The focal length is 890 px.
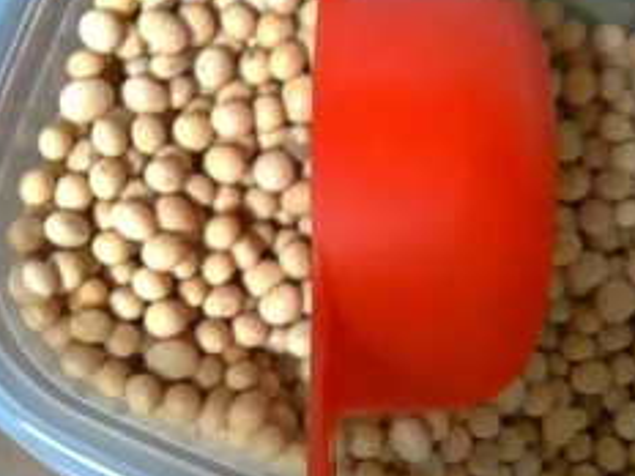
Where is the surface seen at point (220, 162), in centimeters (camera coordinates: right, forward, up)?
(-1.7, 15.4, 1.2)

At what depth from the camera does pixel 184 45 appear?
15.2 cm

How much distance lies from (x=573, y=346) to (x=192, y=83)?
85 mm

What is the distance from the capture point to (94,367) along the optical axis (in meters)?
0.142

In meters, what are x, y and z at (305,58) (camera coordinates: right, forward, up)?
(-0.002, 0.157, 0.031)

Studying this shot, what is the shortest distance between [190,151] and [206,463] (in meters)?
0.053

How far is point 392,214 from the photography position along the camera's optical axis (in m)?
0.102

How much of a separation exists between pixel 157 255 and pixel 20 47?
3.8 centimetres

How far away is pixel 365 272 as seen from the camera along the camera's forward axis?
0.334 feet

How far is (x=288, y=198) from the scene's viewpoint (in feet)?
0.505

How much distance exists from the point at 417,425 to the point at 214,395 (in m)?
0.037

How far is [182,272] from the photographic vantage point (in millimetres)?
149

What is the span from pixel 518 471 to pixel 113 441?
7.8cm

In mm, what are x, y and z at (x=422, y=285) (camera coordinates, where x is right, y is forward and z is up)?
(12, 102, -6)

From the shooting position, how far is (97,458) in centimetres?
12.4

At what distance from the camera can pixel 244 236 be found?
0.154 m

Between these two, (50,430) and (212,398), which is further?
(212,398)

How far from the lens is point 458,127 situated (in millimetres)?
104
